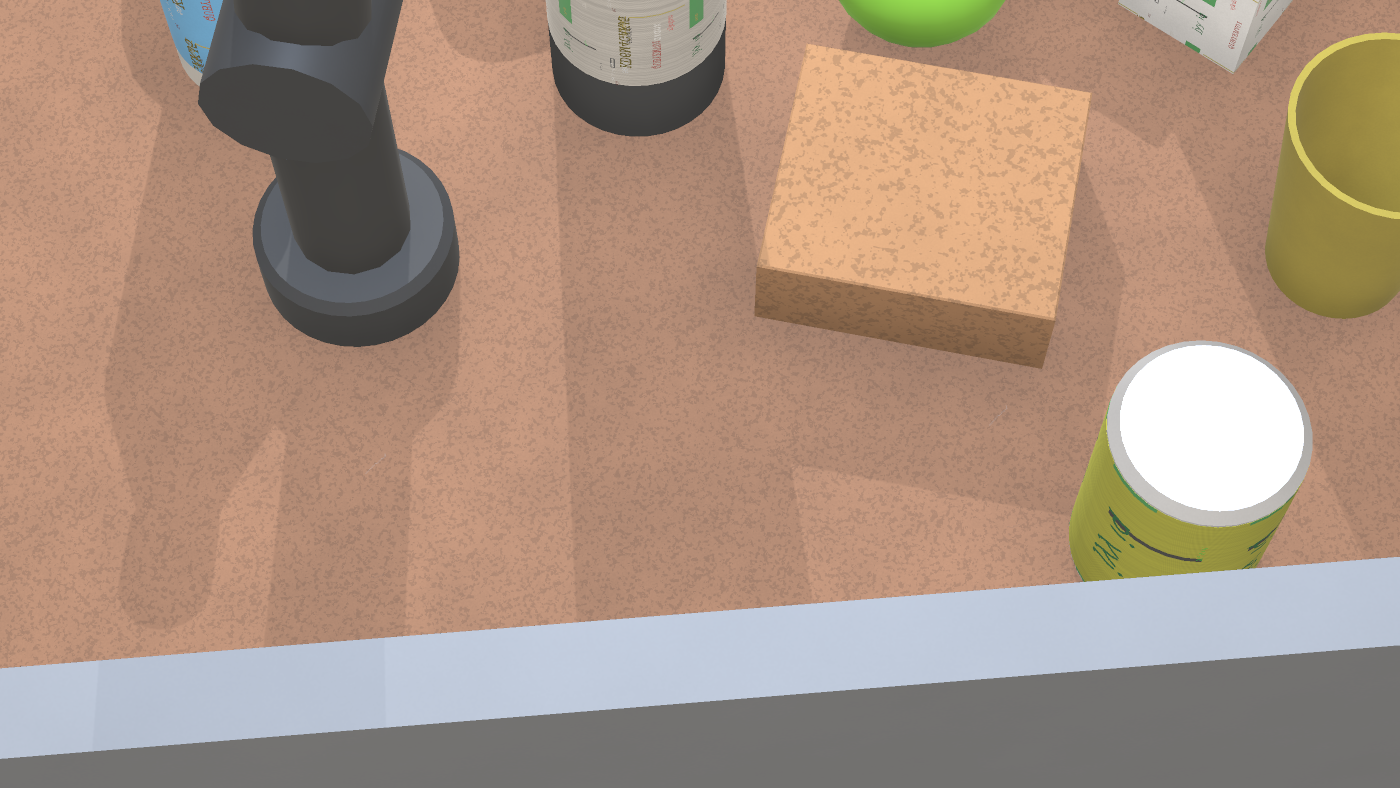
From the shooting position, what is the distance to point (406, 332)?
3.352ft

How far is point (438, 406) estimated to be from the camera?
1.013 m

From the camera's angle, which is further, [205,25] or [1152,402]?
[205,25]

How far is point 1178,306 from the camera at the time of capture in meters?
1.034

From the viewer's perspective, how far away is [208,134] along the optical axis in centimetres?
107.0

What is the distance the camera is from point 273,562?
0.983m

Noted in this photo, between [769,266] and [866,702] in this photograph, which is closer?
[866,702]

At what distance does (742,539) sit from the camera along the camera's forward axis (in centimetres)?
98.8

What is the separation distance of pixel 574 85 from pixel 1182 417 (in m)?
0.313

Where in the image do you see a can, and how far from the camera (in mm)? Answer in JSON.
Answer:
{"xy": [1190, 465], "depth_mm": 881}

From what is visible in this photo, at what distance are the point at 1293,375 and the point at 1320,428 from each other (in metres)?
0.026

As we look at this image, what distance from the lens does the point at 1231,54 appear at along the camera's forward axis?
1074mm

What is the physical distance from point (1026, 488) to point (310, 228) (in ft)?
0.998

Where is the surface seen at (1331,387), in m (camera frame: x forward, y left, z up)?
(1.018, -0.260, 0.003)

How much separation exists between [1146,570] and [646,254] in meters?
0.257

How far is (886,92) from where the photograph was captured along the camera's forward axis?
3.373 ft

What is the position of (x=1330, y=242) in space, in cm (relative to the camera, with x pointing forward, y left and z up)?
(97.0, -24.7, 5.9)

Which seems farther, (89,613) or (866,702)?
(89,613)
